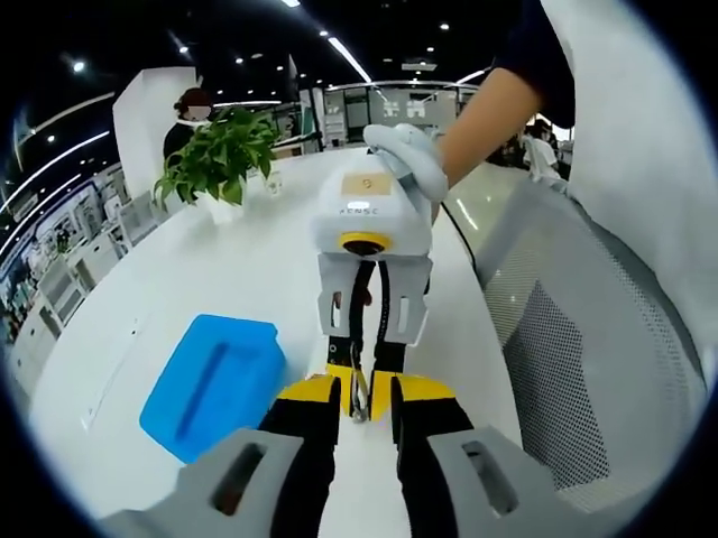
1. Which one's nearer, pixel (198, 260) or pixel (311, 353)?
pixel (311, 353)
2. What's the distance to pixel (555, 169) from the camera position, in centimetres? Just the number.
159.9
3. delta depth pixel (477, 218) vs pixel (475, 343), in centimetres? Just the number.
219.0
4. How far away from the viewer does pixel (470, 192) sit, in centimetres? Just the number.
311.4
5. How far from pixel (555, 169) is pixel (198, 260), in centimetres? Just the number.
272.0
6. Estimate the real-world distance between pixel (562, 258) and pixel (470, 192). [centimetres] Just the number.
339.4
